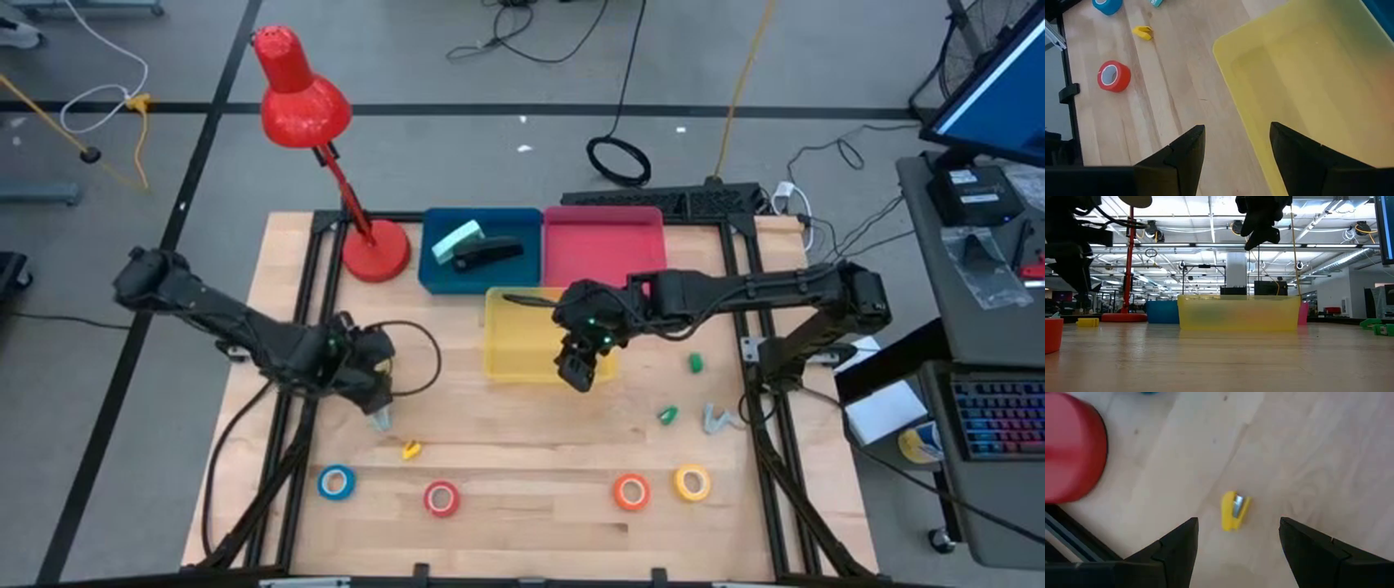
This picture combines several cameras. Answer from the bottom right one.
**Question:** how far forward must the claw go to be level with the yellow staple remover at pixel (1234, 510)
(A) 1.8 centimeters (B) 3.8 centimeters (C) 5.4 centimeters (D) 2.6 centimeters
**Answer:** C

